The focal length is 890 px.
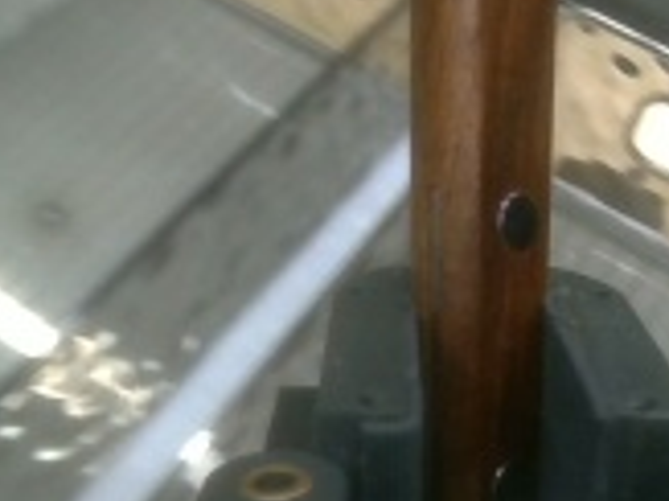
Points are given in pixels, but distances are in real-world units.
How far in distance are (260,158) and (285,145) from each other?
0.013 metres

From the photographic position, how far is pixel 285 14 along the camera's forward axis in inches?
14.33

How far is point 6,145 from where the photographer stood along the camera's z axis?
1.063ft

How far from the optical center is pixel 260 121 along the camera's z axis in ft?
1.101

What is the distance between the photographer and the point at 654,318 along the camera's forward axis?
0.972 ft

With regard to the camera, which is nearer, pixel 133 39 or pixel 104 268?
pixel 104 268

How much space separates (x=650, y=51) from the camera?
0.263m

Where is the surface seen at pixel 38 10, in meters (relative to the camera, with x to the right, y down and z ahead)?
(-0.115, -0.094, 0.360)

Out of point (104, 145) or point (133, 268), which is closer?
point (133, 268)

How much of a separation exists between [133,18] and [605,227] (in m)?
0.200

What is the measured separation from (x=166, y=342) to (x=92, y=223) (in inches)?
2.87

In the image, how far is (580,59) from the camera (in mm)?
282

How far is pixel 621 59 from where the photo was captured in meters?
0.272

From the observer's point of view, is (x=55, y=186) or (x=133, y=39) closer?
(x=55, y=186)

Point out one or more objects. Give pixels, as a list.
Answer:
- dark wooden handle (482, 96)

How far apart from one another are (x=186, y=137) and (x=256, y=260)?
7.4 cm

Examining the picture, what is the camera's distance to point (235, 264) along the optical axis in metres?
0.266

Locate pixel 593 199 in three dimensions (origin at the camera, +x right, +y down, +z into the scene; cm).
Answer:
(9.5, -1.9, 32.1)
